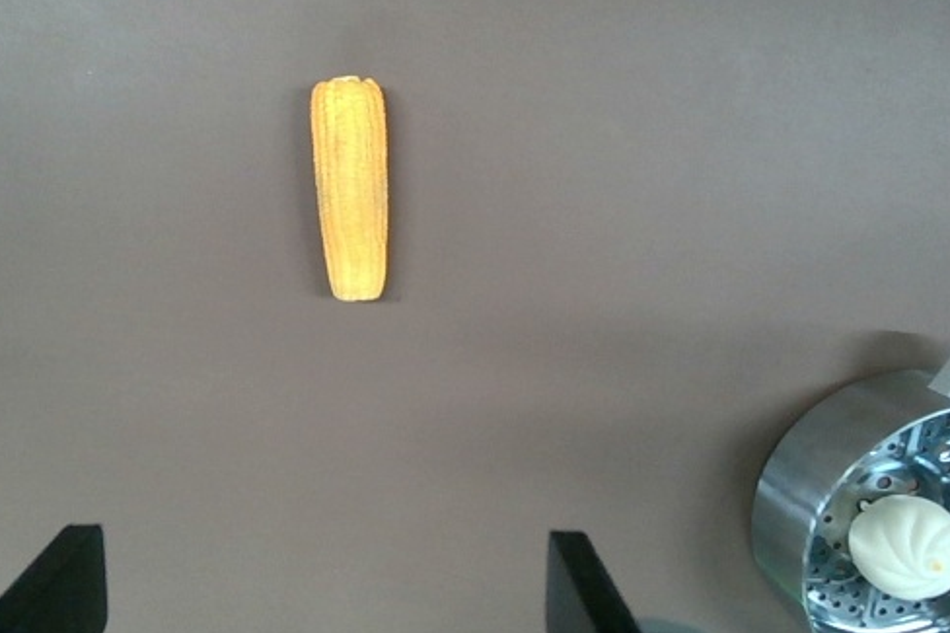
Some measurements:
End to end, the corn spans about 0.153m.
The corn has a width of 0.046m.
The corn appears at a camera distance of 0.495m.
